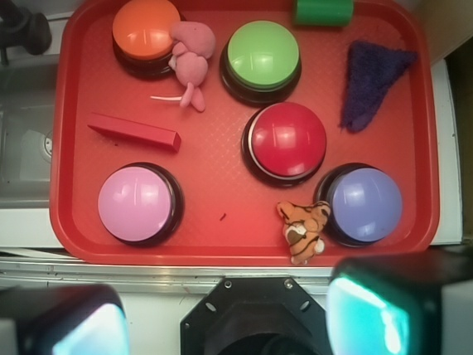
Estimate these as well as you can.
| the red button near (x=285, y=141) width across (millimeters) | 79 |
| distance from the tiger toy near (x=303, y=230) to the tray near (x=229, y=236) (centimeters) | 7.7 |
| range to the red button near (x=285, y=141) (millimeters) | 266 |
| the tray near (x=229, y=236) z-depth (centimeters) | 29.0 |
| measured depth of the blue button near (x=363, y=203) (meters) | 0.267 |
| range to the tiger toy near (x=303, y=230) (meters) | 0.266 |
